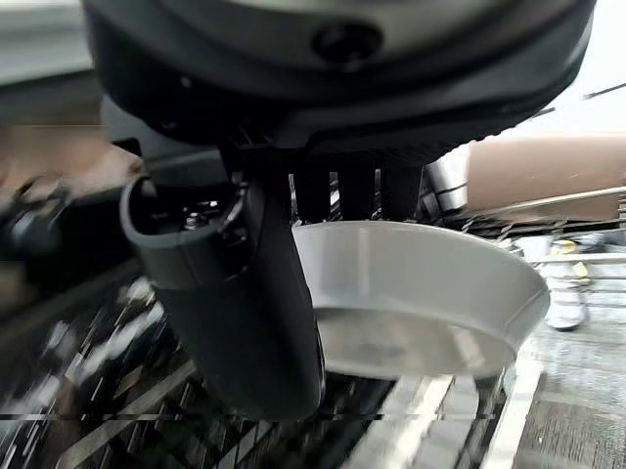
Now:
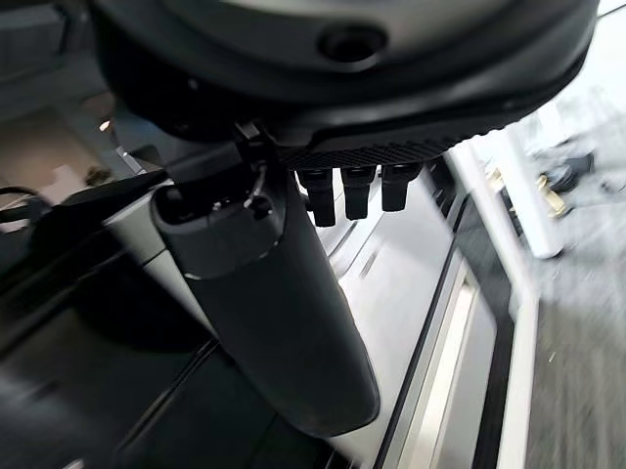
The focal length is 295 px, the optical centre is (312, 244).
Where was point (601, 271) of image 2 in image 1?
[614, 353]
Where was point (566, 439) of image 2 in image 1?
out of view
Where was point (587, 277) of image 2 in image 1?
[598, 358]
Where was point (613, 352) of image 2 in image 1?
[606, 444]
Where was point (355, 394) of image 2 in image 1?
on the gripper
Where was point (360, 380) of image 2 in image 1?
on the gripper
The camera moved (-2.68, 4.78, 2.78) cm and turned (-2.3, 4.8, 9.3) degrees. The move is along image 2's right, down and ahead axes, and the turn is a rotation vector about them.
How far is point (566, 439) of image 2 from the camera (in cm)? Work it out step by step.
Match in image 1: out of view, so can't triangulate
Estimated depth ≈ 45.8 cm
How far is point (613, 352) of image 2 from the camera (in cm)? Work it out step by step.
Match in image 1: (606, 444)
Lens distortion: too large to triangulate
Estimated depth ≈ 51.1 cm
